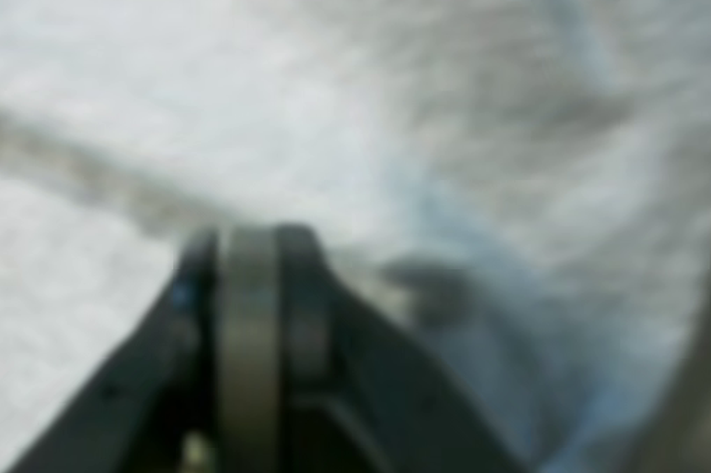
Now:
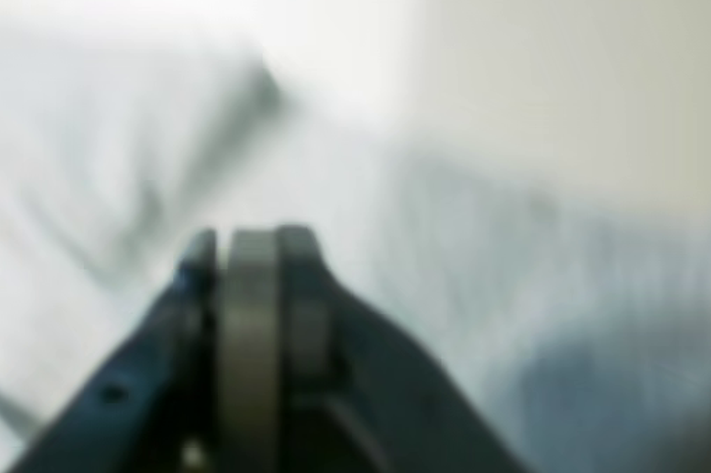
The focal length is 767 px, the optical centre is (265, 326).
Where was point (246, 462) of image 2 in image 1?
on the gripper
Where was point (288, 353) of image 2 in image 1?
on the gripper
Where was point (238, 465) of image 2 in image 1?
on the gripper
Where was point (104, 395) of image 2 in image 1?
on the gripper
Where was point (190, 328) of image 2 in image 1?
on the gripper
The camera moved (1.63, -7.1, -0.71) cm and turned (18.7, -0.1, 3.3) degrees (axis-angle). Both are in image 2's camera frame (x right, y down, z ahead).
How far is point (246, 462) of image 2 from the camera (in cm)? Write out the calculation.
Same point in image 1: it moves with the camera, so can't triangulate
Depth by eye ≈ 9.5 cm
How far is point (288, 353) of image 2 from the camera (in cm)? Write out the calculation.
Same point in image 1: it moves with the camera, so can't triangulate
Depth by eye ≈ 9.3 cm
